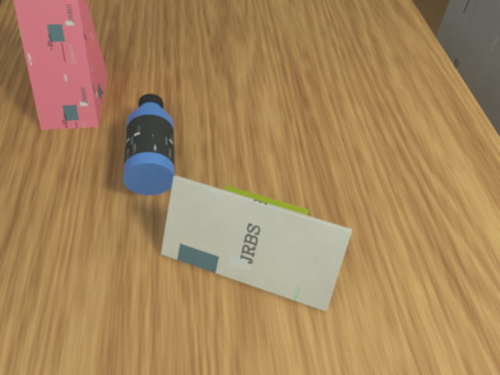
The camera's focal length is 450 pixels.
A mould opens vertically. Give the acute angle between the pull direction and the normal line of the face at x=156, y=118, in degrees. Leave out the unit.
24
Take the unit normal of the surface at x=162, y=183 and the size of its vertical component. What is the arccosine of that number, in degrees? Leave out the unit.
90
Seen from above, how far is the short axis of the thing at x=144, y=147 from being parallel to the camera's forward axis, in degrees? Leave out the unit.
83
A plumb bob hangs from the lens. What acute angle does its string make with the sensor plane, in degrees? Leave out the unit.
52
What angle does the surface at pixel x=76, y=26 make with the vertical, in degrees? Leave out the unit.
29
